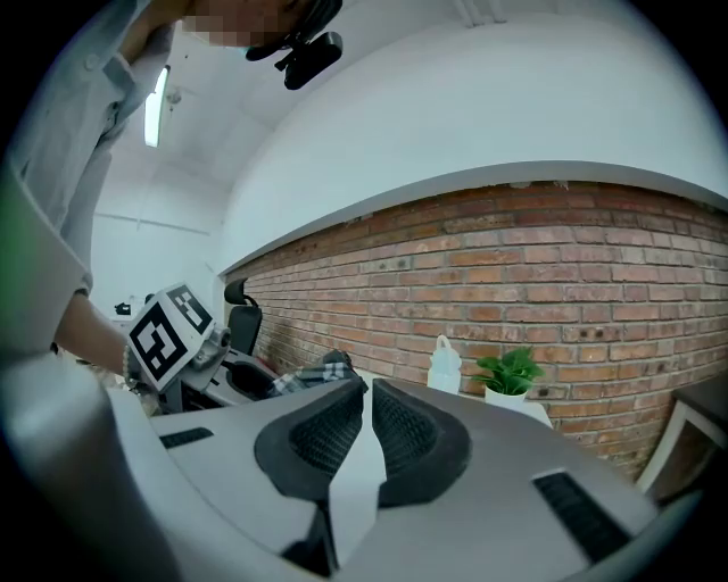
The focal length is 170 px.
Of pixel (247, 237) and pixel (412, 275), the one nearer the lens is pixel (412, 275).
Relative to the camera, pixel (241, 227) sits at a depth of 1726 millimeters.
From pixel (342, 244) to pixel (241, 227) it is 1666 millimeters.
